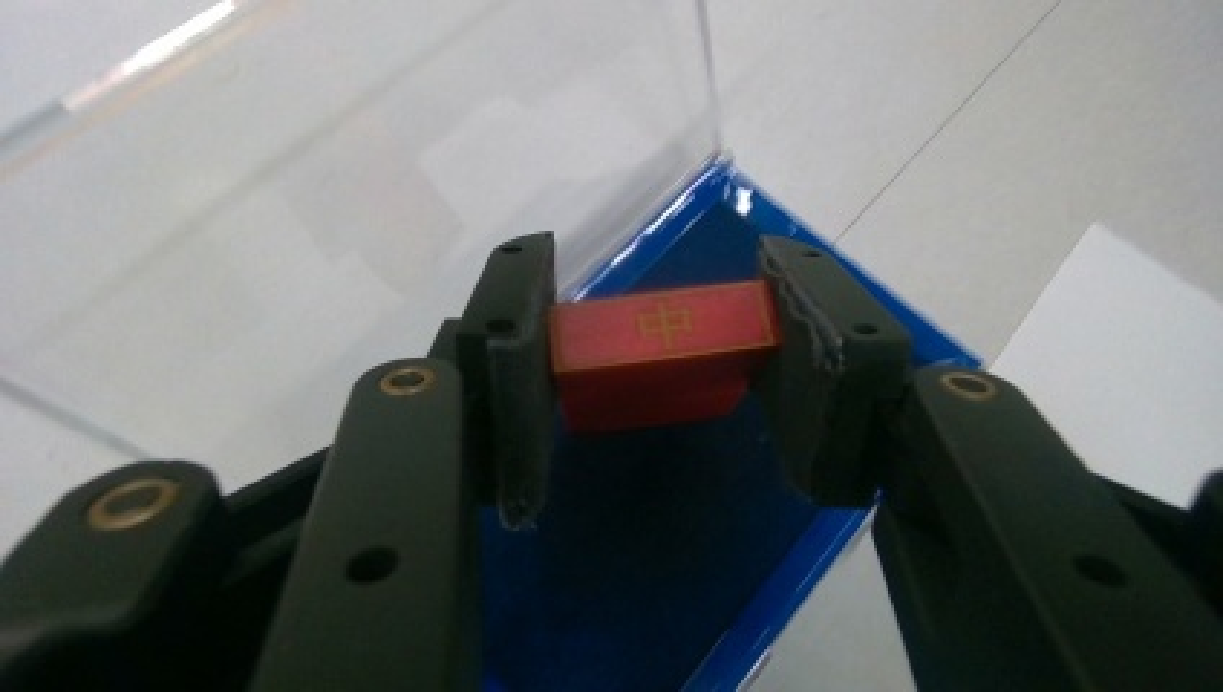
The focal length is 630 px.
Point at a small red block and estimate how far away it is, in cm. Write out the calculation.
Pixel: (659, 353)
Edges: (554, 371), (774, 343)
Apparent size = sqrt((774 - 554)^2 + (371 - 343)^2) = 222 px
True size: about 3.5 cm
Distance = focal length * true size / apparent size = 630 * 3.5 / 222 = 9.9 cm
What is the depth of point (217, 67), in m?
0.188
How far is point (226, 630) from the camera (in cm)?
6.3
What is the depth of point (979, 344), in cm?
16.5
